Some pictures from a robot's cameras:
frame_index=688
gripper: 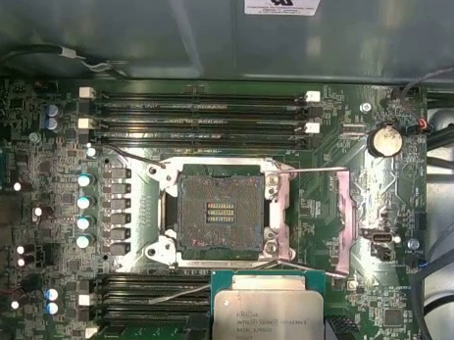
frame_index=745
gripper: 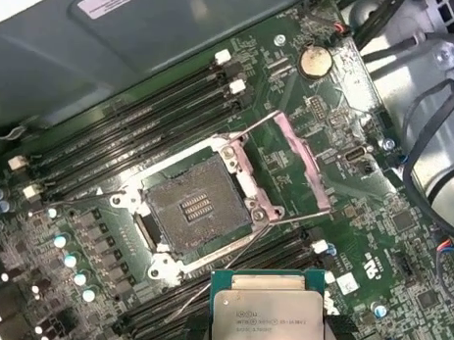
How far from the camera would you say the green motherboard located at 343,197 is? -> The depth is 26.2 centimetres.
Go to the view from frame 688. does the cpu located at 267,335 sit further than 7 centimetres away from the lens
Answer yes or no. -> Yes.
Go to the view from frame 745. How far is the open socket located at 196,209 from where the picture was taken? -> 26.4 centimetres, roughly.
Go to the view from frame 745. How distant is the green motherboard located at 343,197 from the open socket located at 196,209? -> About 10.1 centimetres apart.
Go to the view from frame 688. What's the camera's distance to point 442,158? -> About 28.2 centimetres.
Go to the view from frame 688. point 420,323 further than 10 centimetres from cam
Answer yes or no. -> Yes.
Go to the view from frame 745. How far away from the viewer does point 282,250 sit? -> The camera is 26.3 centimetres from point 282,250.
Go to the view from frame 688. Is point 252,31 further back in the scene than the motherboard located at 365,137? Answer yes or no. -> No.
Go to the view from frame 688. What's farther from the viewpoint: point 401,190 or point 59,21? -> Point 401,190 is further.
